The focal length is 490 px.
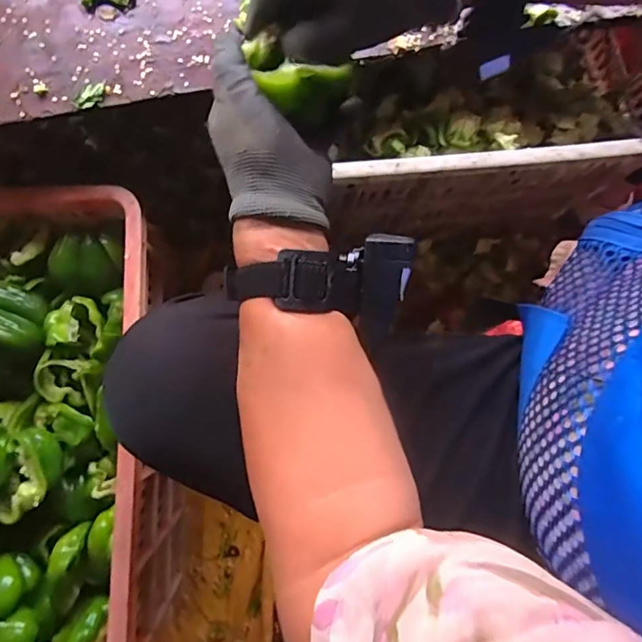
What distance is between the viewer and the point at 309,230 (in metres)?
0.30

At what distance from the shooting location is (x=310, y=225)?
0.30m

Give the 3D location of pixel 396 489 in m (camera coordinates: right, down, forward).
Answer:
(0.038, 0.085, 0.278)

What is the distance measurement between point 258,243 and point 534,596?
0.20m

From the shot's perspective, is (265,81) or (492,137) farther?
(492,137)

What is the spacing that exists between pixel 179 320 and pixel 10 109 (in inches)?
11.34

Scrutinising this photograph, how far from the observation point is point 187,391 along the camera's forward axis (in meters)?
0.34

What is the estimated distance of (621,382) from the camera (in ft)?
0.73

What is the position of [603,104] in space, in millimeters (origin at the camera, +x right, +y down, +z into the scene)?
(361, -284, 625)

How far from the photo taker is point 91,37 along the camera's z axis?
43.4 cm

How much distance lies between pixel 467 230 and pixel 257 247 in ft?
1.82

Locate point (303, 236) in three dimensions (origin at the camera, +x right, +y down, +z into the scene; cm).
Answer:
(-1.2, -5.4, 29.5)

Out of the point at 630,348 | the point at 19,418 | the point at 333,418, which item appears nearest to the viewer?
the point at 630,348

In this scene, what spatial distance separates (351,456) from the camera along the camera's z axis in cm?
27.6

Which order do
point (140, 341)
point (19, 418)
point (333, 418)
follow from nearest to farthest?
1. point (333, 418)
2. point (140, 341)
3. point (19, 418)

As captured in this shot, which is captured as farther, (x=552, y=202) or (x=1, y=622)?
(x=552, y=202)

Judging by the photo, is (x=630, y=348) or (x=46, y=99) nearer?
(x=630, y=348)

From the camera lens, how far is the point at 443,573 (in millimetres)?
198

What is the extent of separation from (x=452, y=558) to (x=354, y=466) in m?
0.08

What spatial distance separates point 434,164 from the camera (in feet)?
1.66

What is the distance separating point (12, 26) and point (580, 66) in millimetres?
725

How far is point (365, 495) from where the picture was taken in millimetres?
273

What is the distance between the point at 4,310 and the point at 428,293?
1.813 ft
